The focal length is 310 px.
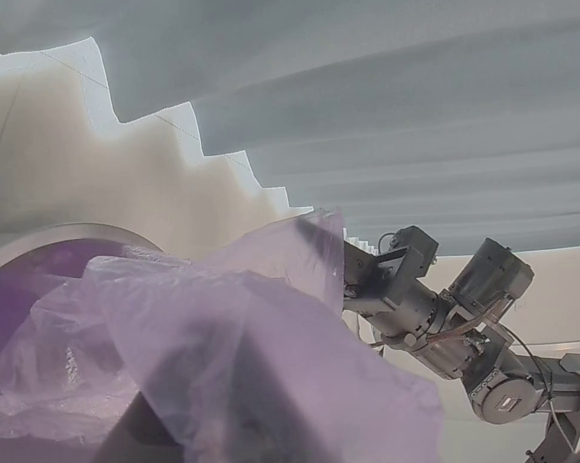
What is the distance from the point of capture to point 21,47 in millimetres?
219

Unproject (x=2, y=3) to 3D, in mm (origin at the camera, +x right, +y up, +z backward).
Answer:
(-285, 226, -164)

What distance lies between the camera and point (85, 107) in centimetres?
36.9

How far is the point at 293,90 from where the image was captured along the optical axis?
1.510 ft

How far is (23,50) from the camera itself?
228 mm

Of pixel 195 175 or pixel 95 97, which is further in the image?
pixel 195 175

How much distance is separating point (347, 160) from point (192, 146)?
1.136ft

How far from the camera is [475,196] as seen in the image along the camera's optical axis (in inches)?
29.24

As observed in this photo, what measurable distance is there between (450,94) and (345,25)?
0.228m

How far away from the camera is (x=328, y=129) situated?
48.1 cm

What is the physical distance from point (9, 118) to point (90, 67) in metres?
0.165

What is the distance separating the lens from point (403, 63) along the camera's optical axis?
1.266 feet

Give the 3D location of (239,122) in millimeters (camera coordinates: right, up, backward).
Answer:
(-85, 193, -522)

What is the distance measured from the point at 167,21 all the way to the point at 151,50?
47mm

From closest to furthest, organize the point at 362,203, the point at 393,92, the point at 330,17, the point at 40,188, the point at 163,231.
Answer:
the point at 330,17
the point at 40,188
the point at 393,92
the point at 163,231
the point at 362,203

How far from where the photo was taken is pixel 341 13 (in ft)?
0.785

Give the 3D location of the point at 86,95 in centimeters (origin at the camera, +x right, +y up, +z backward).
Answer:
(-30.5, 20.1, -36.8)

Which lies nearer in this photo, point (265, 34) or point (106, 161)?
point (265, 34)

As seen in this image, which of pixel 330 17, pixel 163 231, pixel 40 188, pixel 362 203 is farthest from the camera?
pixel 362 203

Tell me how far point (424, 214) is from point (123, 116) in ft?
3.028

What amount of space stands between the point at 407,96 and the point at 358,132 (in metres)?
0.093

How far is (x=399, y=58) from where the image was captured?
38.3 centimetres
